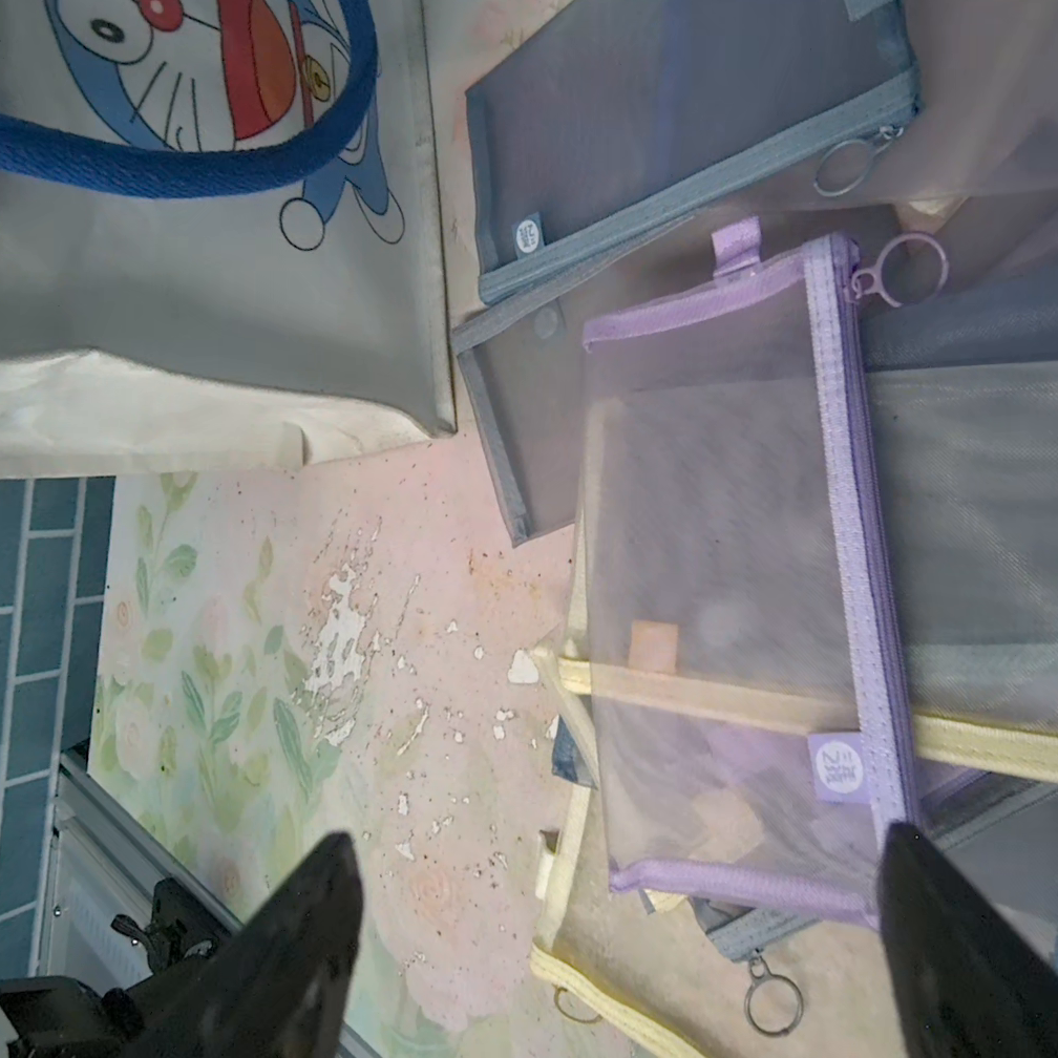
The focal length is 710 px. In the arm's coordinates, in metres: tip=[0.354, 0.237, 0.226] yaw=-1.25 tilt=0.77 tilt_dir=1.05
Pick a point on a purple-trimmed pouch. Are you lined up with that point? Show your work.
Purple-trimmed pouch: at (748, 659)
Going straight down, the gripper lands at: (873, 661)
Gap right in the picture ≈ -0.044 m
Gap up in the picture ≈ -0.006 m
Picture right, in the arm's axes = (cos(yaw), sin(yaw)) = (cos(-1.25), sin(-1.25)) = (0.315, -0.949)
Picture up, in the arm's axes = (-sin(yaw), cos(yaw)) = (0.949, 0.315)
Move = gap right * picture right + gap up * picture up = -0.044 * (0.315, -0.949) + (-0.006) * (0.949, 0.315) = (-0.020, 0.040) m
Target = tip + move = (0.354, 0.237) + (-0.020, 0.040) = (0.334, 0.277) m
Distance to move = sqrt((-0.020)^2 + 0.040^2) = 0.045 m
Lined up (within 0.02 m)? 0.045 >= 0.02, so no
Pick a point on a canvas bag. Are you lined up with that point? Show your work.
Canvas bag: at (77, 249)
Going straight down, the gripper lands at: (873, 661)
Gap right in the picture ≈ -0.254 m
Gap up in the picture ≈ 0.134 m
Picture right, in the arm's axes = (cos(yaw), sin(yaw)) = (cos(-1.25), sin(-1.25)) = (0.315, -0.949)
Picture up, in the arm's axes = (-sin(yaw), cos(yaw)) = (0.949, 0.315)
Move = gap right * picture right + gap up * picture up = -0.254 * (0.315, -0.949) + 0.134 * (0.949, 0.315) = (0.047, 0.283) m
Target = tip + move = (0.354, 0.237) + (0.047, 0.283) = (0.401, 0.520) m
Distance to move = sqrt(0.047^2 + 0.283^2) = 0.287 m
Lined up (within 0.02 m)? 0.287 >= 0.02, so no
